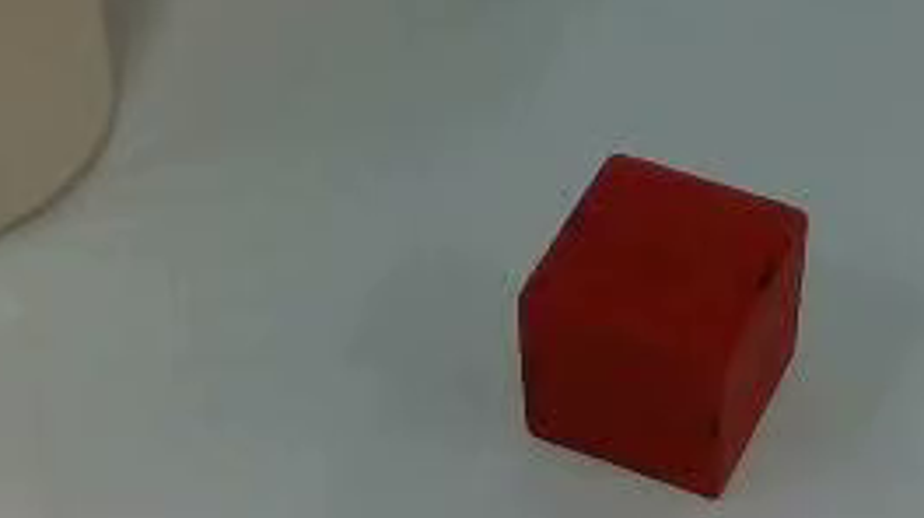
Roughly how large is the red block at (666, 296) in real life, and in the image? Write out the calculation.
Real span ≈ 6.6 cm
Edges: (609, 460), (708, 180)
Apparent span = sqrt((708 - 609)^2 + (460 - 180)^2) = 297 px
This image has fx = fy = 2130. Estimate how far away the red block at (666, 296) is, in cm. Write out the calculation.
Distance from the camera = focal length * real span / apparent span = 2130 * 6.6 / 297 = 47.3 cm
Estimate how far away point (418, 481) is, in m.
0.481
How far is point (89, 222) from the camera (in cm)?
53.7
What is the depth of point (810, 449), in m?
0.486
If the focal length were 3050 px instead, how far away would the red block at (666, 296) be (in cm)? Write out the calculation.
Distance from the camera = focal length * real span / apparent span = 3050 * 6.6 / 297 = 67.8 cm
